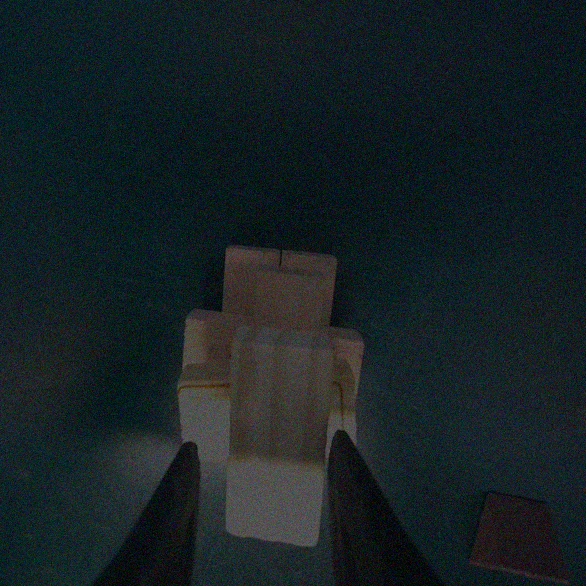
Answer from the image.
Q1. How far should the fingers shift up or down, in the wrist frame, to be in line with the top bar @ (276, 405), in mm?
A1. up: 19 millimeters

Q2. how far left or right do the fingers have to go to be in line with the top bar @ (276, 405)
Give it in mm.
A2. right: 9 millimeters

